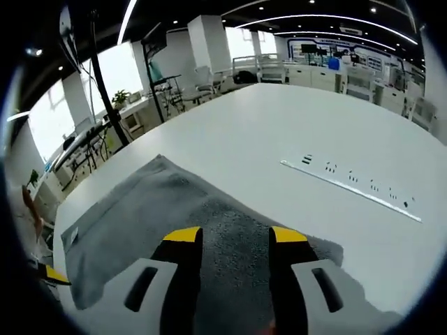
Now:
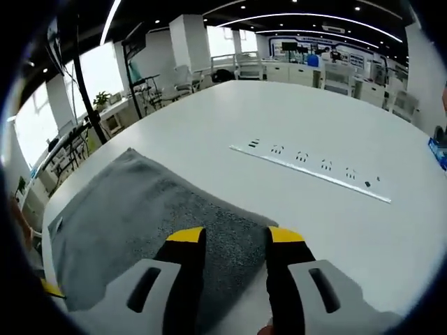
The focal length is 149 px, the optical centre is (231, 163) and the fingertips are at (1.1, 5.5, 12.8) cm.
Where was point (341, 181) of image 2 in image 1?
[372, 196]
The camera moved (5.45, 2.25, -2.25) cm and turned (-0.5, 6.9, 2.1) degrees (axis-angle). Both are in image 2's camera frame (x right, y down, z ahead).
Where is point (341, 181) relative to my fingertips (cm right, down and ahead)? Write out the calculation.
Same point in image 1: (372, 196)
Lens distortion: too large to triangulate
Estimated depth ≈ 16.6 cm
Right of the camera ≈ 15.4 cm
Down from the camera ≈ 2.6 cm
From the fingertips = (right, down, depth) - fingertips = (15.4, 2.6, 16.6) - (1.1, 5.5, 12.8) = (14.3, -2.9, 3.8) cm
Between the fingers? no
